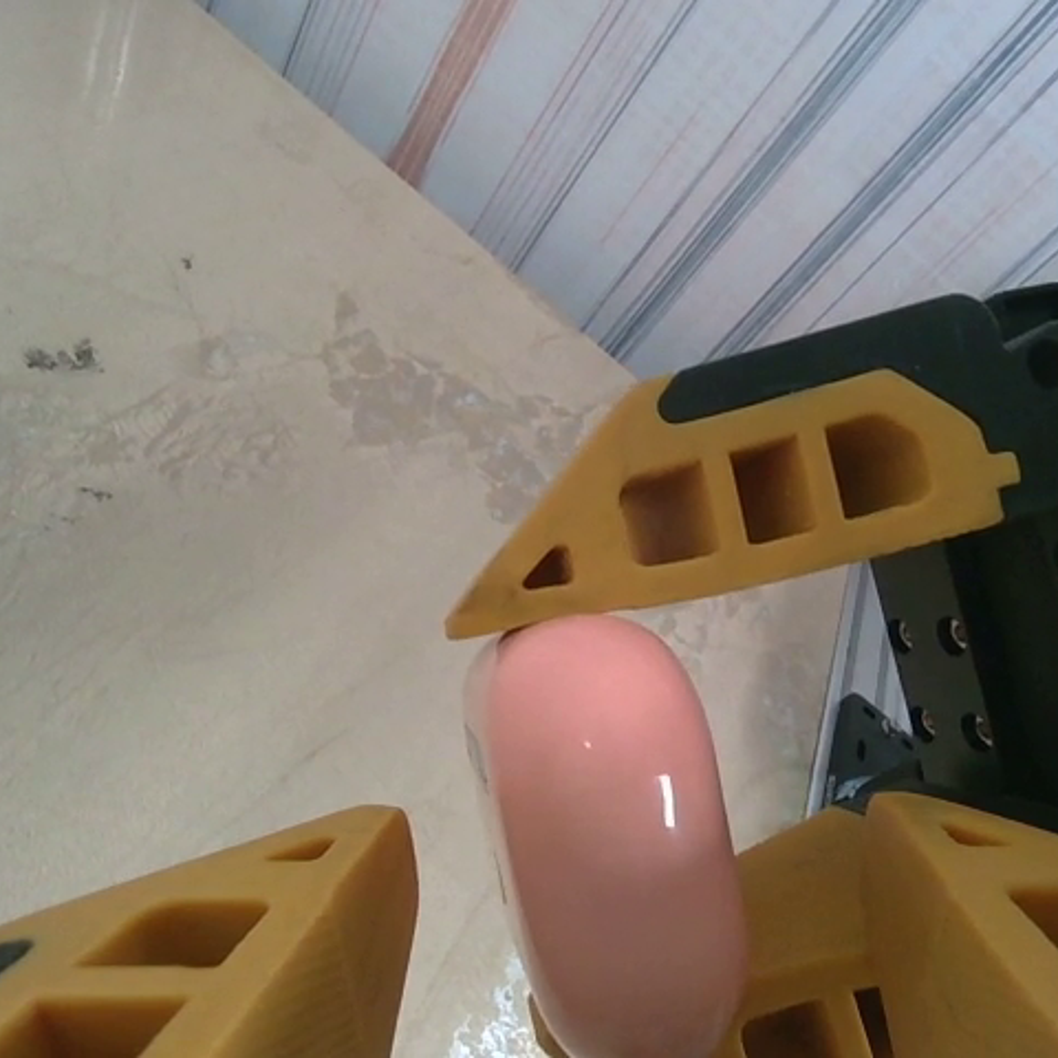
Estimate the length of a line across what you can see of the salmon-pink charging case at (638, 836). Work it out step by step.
Actual size ≈ 2.2 cm
Edge pixels: (498, 868), (724, 818)
Size in the image = √((724 - 498)² + (868 - 818)²) = 231 px
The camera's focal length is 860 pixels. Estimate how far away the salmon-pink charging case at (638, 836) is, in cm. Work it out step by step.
Distance from the camera = focal length · actual size / size in the image = 860 · 2.2 / 231 = 8.2 cm
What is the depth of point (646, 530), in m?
0.102
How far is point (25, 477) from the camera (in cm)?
33.8
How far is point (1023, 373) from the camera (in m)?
0.095
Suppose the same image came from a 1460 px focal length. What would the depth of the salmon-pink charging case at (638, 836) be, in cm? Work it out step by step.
Distance from the camera = focal length · actual size / size in the image = 1460 · 2.2 / 231 = 13.9 cm
